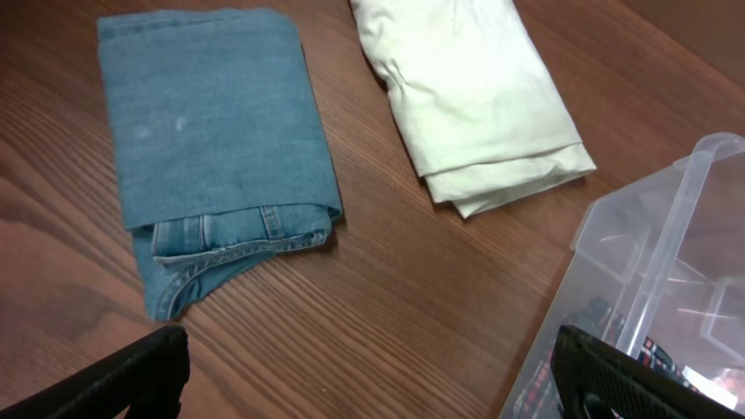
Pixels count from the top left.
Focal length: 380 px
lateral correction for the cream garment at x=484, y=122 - Right
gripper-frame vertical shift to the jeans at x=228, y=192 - 4.9 centimetres down
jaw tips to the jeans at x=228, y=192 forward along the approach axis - 20.9 centimetres
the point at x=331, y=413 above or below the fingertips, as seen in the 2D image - Below
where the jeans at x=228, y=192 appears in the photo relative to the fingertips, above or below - Above
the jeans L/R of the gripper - Left
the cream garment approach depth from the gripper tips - 29.1 centimetres
